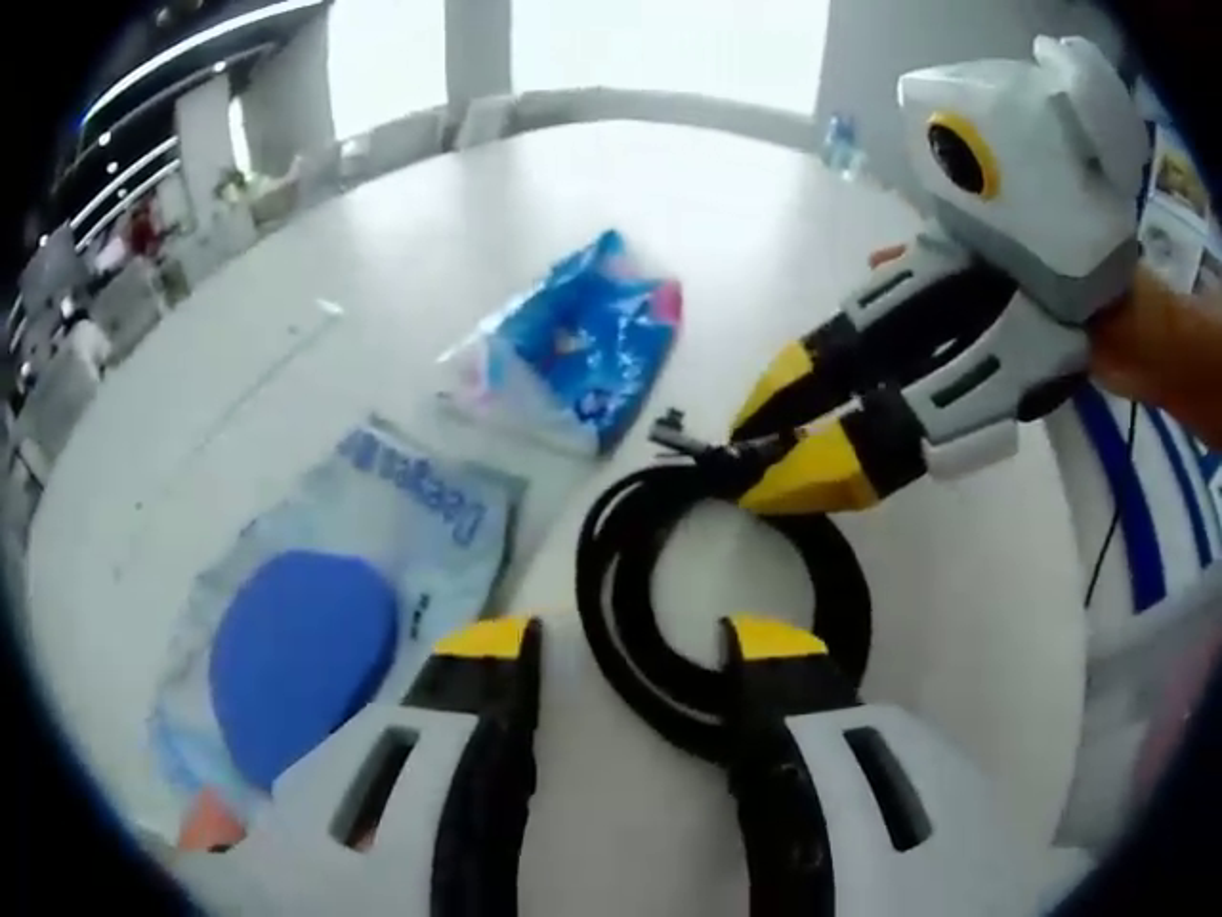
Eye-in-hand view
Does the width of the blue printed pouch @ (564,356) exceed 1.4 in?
yes
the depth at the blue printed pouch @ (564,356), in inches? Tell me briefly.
Close to 7.4 in.
